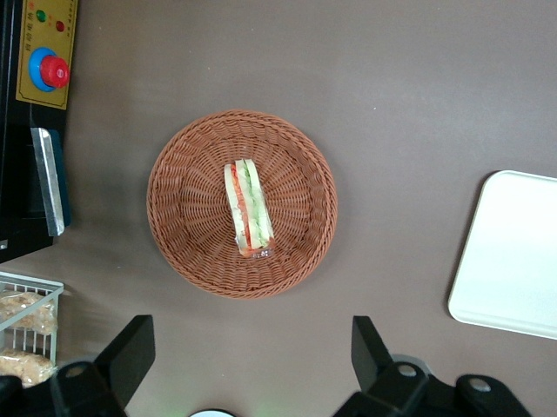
### Suppose the image is mirrored across its vertical midline. Is the basket located at (187, 209) then left or right of centre?
Right.

### Would turning the camera right swing it away from or toward the basket located at (187, 209)?
Away from.

